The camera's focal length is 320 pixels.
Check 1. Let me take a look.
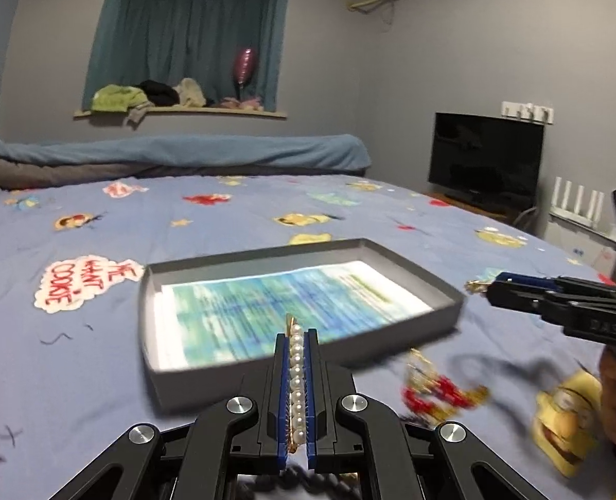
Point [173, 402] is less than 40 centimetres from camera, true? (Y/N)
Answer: Y
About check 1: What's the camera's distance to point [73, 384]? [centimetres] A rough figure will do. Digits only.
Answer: 18
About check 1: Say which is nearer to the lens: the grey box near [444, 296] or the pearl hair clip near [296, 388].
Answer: pearl hair clip
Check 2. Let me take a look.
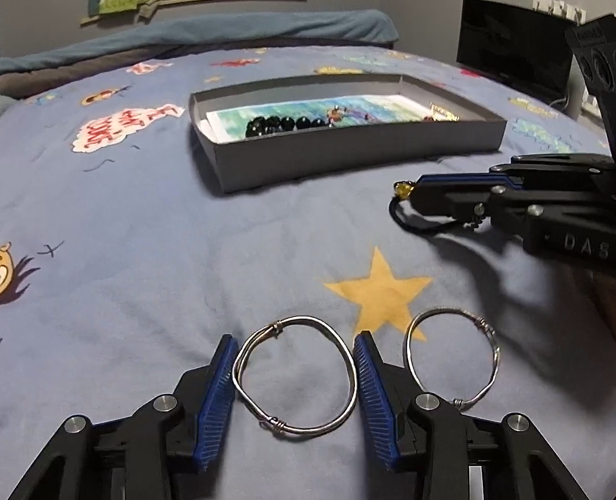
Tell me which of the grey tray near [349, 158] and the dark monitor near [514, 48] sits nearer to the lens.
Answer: grey tray
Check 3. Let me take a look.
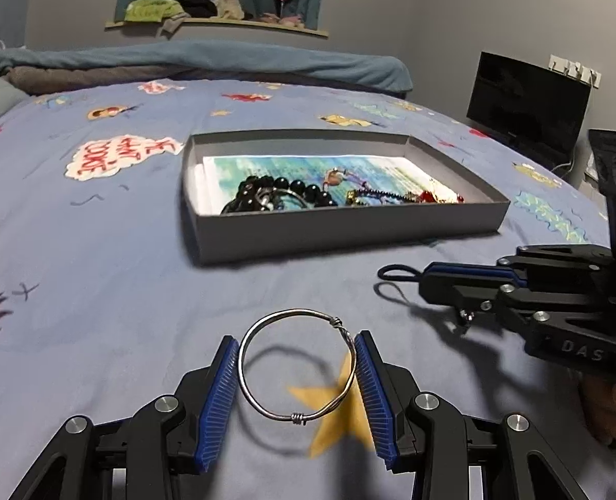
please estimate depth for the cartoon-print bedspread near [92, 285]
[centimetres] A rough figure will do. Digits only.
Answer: 16
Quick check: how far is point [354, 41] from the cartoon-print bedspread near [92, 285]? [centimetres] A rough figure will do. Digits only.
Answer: 265
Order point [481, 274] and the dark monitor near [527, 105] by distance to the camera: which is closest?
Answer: point [481, 274]
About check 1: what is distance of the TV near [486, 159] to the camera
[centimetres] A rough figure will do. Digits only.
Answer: 144
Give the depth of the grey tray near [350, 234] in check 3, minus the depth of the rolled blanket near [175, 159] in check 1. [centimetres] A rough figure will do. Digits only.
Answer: -85
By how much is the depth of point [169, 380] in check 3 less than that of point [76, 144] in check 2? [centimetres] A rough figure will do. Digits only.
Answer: 17
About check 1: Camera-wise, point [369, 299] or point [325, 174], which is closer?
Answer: point [369, 299]
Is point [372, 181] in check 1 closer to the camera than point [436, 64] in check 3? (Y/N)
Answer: Y
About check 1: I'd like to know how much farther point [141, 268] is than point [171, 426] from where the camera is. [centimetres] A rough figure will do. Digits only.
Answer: 21
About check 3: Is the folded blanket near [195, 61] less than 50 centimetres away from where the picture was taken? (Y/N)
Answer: N
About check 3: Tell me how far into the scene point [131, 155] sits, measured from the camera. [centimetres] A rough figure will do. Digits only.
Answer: 33
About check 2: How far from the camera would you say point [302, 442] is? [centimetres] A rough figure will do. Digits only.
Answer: 9
